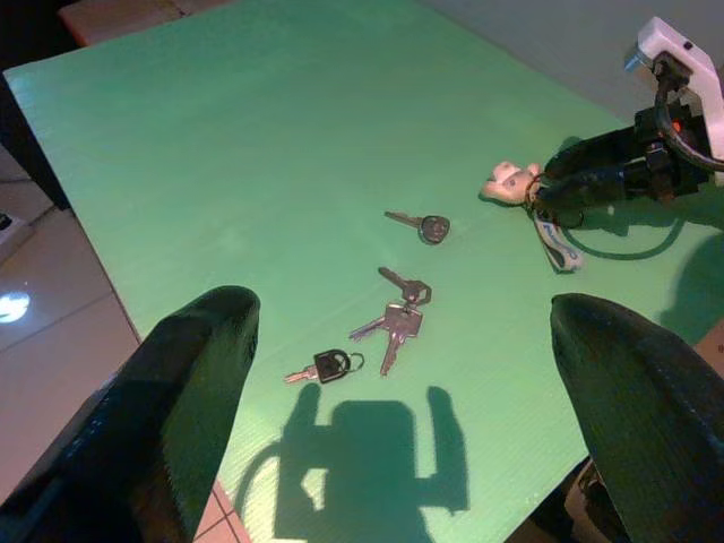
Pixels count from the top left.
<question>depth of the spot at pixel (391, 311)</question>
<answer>~0.32 m</answer>
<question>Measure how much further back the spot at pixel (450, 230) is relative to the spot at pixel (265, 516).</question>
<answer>~0.11 m</answer>
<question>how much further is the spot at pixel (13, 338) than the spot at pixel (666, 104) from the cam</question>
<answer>~0.61 m</answer>
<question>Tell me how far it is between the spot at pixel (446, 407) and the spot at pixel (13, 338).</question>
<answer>~0.94 m</answer>
